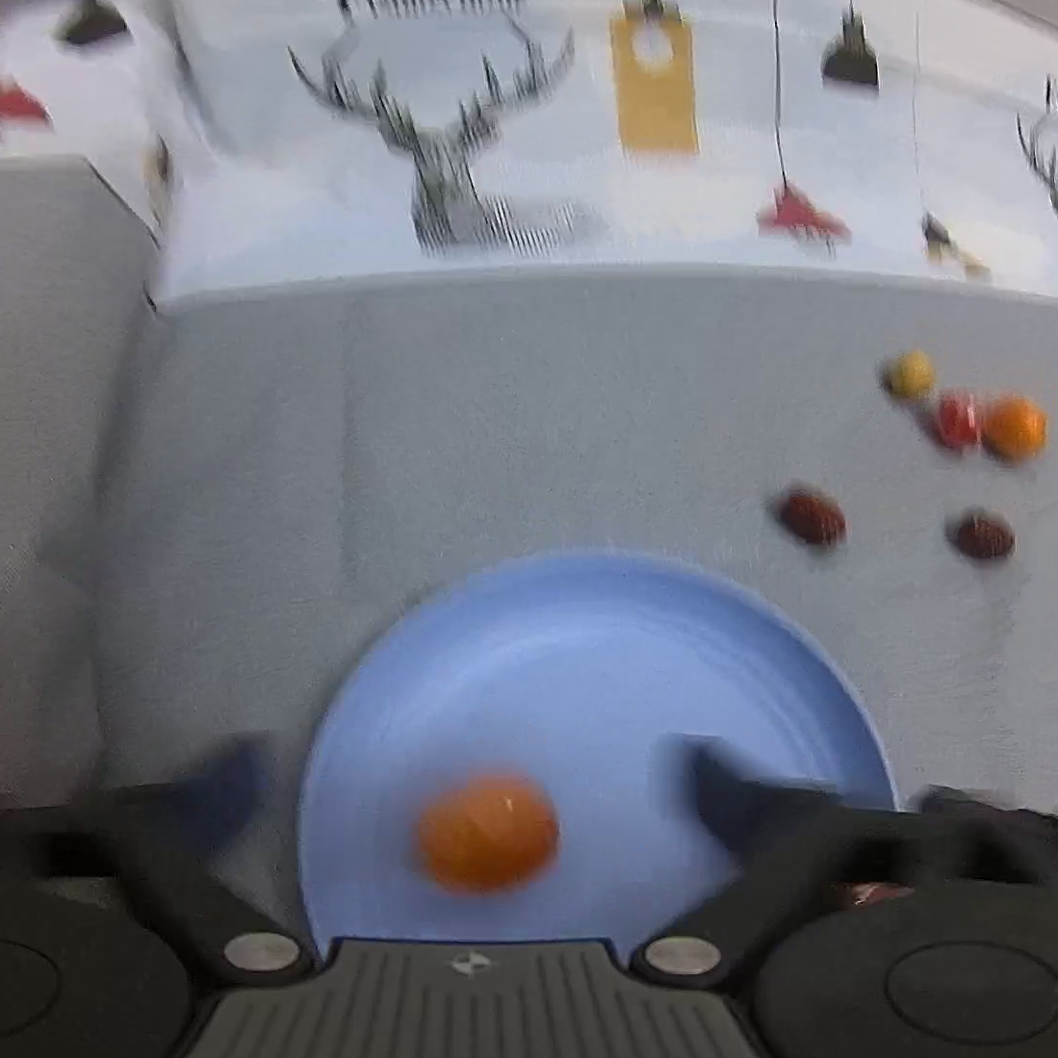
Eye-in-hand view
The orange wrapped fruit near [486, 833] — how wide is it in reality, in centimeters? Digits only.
4.3

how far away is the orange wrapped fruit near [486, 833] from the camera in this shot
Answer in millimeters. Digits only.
199

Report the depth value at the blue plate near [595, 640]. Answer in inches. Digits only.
10.1

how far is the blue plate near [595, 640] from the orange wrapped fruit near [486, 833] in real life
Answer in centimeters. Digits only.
8.7

